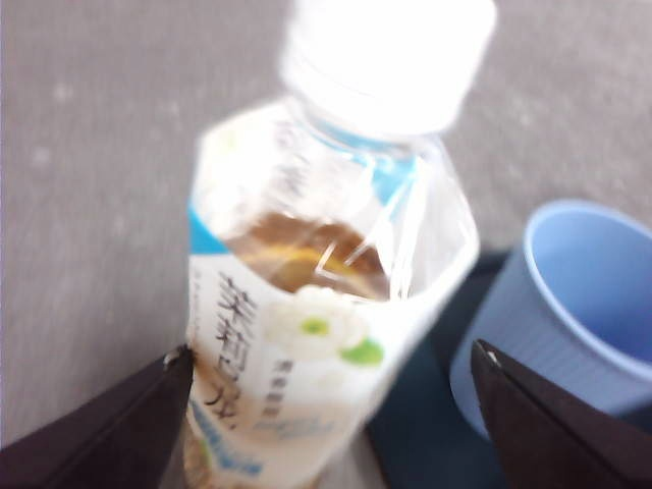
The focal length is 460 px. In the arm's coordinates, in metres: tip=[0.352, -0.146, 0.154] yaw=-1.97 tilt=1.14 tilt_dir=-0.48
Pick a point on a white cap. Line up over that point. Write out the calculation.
White cap: at (388, 66)
Spot straight below the gripper: (337, 356)
Offset right in the picture ≈ -0.003 m
Offset up in the picture ≈ 0.017 m
Picture right, in the arm's axes = (cos(yaw), sin(yaw)) = (cos(-1.97), sin(-1.97)) = (-0.389, -0.921)
Picture up, in the arm's axes = (-sin(yaw), cos(yaw)) = (0.921, -0.389)
Move = offset right · picture right + offset up · picture up = -0.003 · (-0.389, -0.921) + 0.017 · (0.921, -0.389) = (0.017, -0.004) m
Target = tip + move = (0.352, -0.146) + (0.017, -0.004) = (0.369, -0.150) m
Length of the move = √(0.017² + (-0.004)²) = 0.017 m
Lined up before the move (within 0.02 m)? 0.017 < 0.02, so yes
